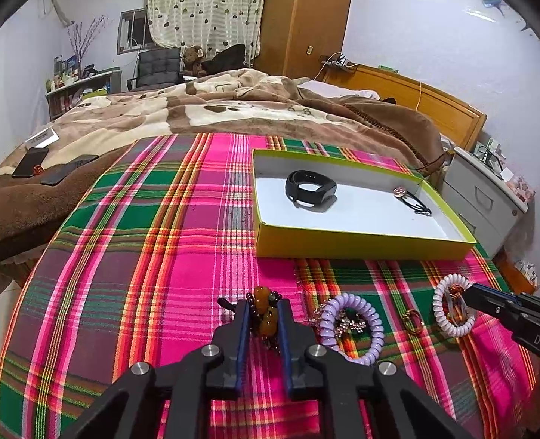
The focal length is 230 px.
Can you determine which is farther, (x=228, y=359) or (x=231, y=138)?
(x=231, y=138)

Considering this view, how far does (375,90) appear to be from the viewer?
1411 mm

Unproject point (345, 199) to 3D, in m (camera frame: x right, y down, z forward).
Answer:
(0.094, -0.026, 0.277)

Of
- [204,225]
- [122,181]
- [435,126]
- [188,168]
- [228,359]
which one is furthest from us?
[435,126]

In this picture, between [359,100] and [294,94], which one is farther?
[294,94]

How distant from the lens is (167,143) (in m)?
0.353

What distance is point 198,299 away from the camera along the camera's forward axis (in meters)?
0.146

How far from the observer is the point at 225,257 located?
0.588ft

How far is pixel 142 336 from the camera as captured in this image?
0.381 ft

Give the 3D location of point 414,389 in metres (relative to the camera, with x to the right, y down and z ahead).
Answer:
(0.044, 0.049, 0.044)

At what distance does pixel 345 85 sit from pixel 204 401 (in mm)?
2131

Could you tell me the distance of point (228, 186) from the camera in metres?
0.265

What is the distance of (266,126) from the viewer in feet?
2.179

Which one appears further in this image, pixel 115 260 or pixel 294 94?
pixel 294 94

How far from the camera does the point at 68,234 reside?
16.6cm

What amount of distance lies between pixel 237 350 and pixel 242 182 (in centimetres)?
22.7

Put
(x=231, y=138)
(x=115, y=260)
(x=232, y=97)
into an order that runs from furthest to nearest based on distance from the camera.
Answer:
(x=232, y=97)
(x=231, y=138)
(x=115, y=260)

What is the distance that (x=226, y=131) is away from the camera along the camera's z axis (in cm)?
59.8

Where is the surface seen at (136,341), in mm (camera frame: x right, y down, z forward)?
(-85, 74, 112)

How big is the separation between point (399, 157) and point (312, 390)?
2.793 feet

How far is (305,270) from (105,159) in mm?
477

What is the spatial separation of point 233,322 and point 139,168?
0.908ft

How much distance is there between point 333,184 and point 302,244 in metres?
0.116
